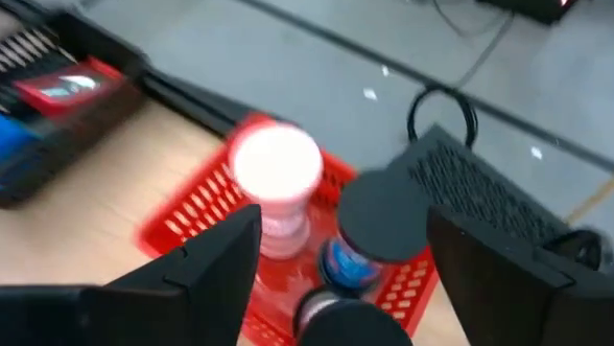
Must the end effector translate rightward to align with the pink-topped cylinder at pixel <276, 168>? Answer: No
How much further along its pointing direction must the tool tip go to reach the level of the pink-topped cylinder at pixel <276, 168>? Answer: 2.3 in
